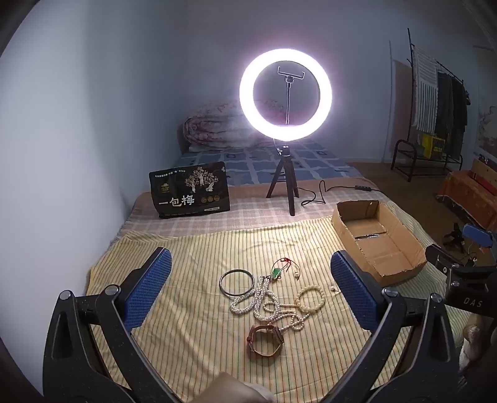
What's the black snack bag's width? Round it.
15 centimetres
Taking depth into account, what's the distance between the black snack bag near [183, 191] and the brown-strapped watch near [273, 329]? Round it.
44 centimetres
